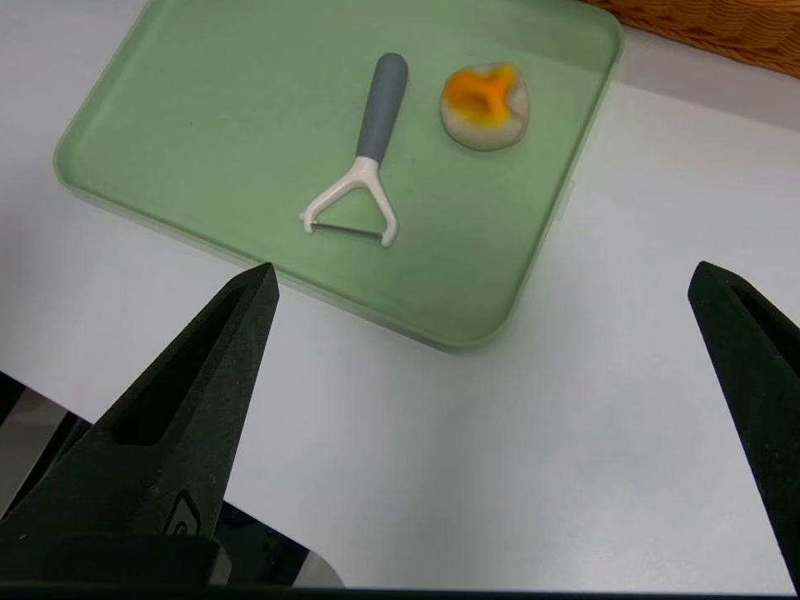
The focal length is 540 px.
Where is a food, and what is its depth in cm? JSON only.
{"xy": [484, 105], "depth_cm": 34.2}
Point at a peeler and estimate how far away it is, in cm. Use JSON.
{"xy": [392, 67], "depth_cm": 38.4}
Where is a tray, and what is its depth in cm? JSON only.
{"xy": [210, 138], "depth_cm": 41.6}
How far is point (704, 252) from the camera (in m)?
0.339
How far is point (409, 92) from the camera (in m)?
0.401
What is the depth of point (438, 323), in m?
0.350
